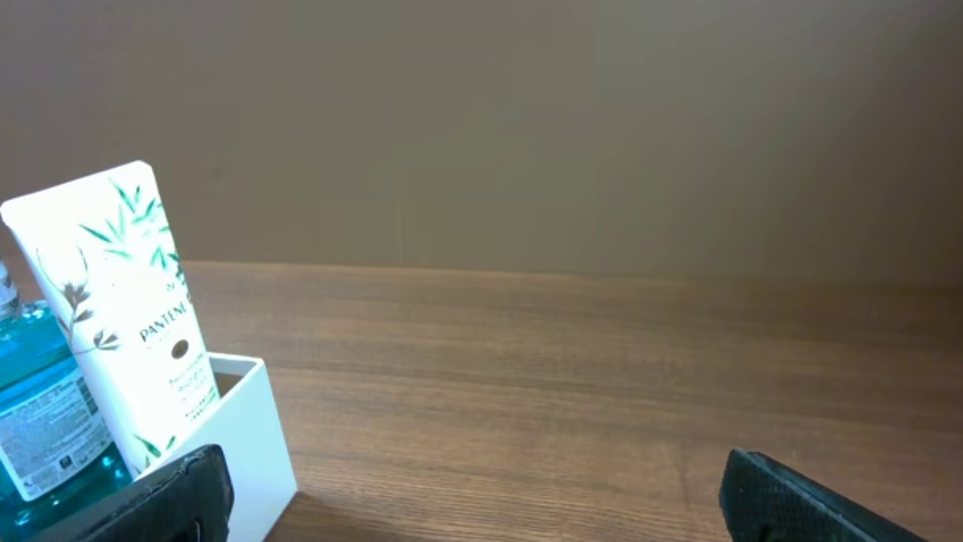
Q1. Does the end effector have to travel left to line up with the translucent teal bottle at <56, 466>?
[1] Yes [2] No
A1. [1] Yes

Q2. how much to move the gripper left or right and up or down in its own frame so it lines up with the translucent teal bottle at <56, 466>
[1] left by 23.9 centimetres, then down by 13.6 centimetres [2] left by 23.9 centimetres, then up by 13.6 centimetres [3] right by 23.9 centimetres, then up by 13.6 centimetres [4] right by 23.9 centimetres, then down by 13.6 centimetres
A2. [1] left by 23.9 centimetres, then down by 13.6 centimetres

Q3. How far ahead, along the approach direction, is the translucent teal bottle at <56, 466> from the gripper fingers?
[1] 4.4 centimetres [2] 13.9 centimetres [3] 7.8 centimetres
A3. [2] 13.9 centimetres

